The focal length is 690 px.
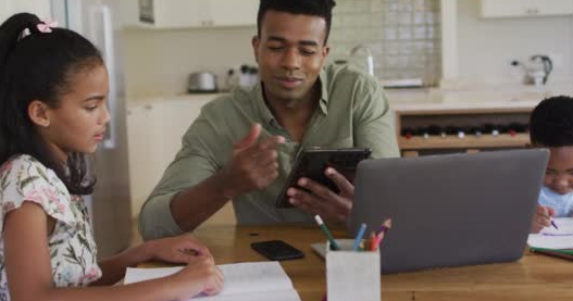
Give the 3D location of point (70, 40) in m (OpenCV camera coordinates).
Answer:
(-0.38, -0.19, 1.21)

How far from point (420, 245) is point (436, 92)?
163 inches

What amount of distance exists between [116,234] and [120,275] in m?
2.64

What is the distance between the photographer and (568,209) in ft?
5.57

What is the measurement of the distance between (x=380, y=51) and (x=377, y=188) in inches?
188

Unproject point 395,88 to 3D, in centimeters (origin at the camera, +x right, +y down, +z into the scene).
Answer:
(87, -50, 552)

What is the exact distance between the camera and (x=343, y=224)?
1551 mm

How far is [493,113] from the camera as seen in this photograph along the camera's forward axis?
11.1 ft

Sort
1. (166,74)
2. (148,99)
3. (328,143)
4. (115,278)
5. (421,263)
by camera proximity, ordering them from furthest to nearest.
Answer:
(166,74) → (148,99) → (328,143) → (115,278) → (421,263)

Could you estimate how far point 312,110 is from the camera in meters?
1.89

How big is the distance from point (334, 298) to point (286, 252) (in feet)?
1.29

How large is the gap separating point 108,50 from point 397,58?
2818mm

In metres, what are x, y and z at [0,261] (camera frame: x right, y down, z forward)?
(-0.48, 0.19, 1.18)

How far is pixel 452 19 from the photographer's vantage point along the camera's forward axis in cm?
542

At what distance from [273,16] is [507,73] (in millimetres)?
4469

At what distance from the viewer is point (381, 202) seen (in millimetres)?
1106

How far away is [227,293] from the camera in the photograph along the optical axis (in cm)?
110

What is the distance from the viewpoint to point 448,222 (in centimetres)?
115

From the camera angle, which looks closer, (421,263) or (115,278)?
(421,263)

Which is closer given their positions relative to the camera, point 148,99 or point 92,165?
point 92,165

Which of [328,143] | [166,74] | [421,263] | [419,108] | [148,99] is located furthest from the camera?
[166,74]

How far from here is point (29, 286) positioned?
102 centimetres

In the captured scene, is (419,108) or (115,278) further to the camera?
(419,108)
